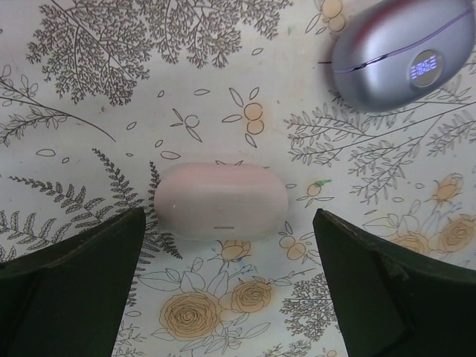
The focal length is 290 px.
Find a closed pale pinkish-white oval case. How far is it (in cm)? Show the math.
Position in the image: (222, 199)
Edges: (155, 201), (288, 201)
Size in pixels = 288 − 155 = 133 px
True size ≈ 6.7 cm
Distance = focal length × true size ÷ size in pixels = 290 × 6.7 ÷ 133 = 14.6 cm
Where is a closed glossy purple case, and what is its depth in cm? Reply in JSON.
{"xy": [401, 52], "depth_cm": 12.2}
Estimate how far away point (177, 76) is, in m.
0.139
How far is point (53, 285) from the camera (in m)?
0.076
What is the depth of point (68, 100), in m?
0.135
